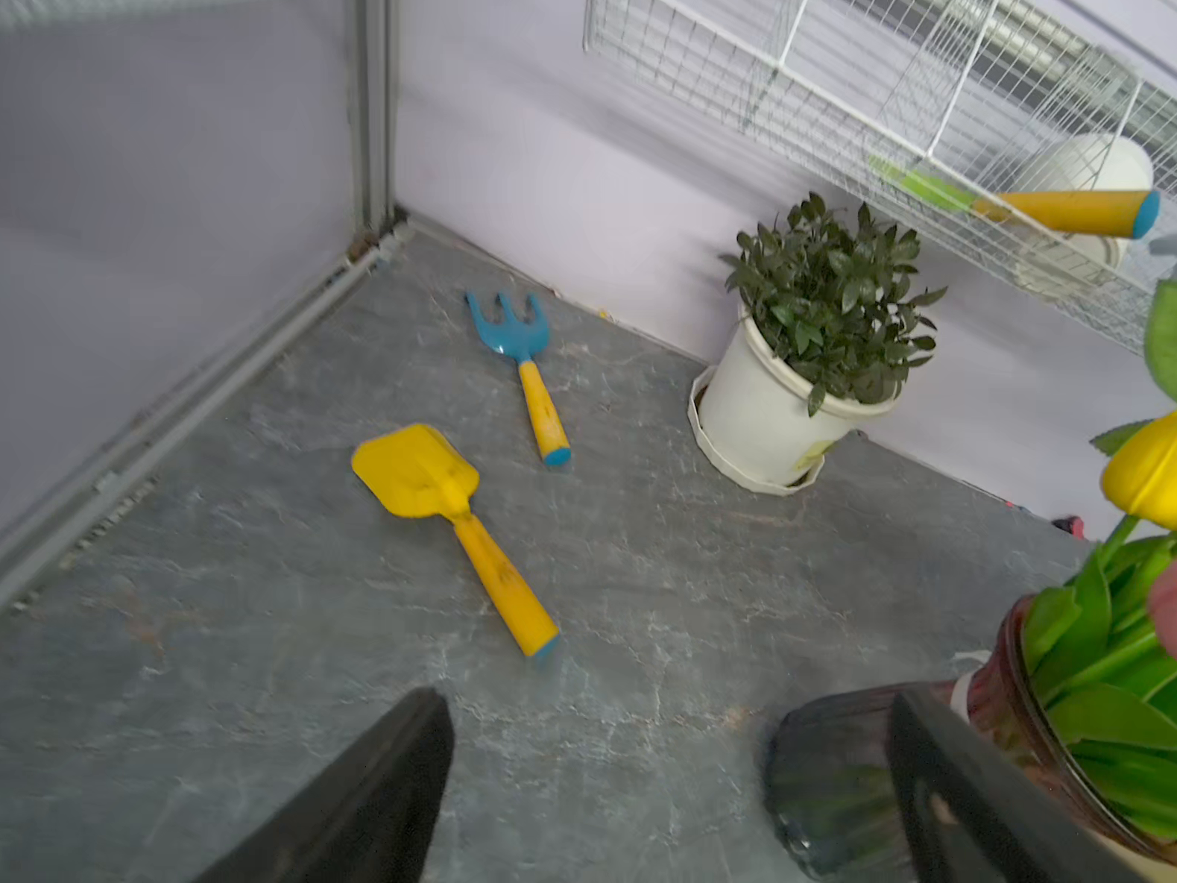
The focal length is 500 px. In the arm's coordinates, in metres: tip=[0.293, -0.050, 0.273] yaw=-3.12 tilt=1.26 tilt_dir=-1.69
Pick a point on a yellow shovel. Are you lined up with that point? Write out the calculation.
Yellow shovel: at (443, 492)
Where the gripper would land if it went straight down: (470, 857)
Gap right in the picture ≈ -0.069 m
Gap up in the picture ≈ 0.187 m
Picture right, in the arm's axes = (cos(yaw), sin(yaw)) = (cos(-3.12), sin(-3.12)) = (-1.000, -0.022)
Picture up, in the arm's axes = (-sin(yaw), cos(yaw)) = (0.022, -1.000)
Move = gap right × picture right + gap up × picture up = -0.069 × (-1.000, -0.022) + 0.187 × (0.022, -1.000) = (0.073, -0.185) m
Target = tip + move = (0.293, -0.050) + (0.073, -0.185) = (0.366, -0.235) m
Distance to move = √(0.073² + (-0.185)²) = 0.199 m
Lined up (within 0.02 m)? 0.199 ≥ 0.02, so no
